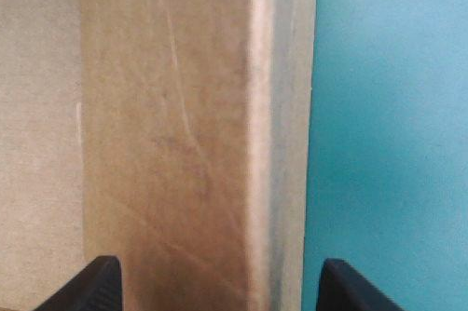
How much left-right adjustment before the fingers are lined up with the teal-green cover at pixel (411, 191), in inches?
2.9 right
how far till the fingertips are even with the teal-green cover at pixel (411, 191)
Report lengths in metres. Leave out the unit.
0.059
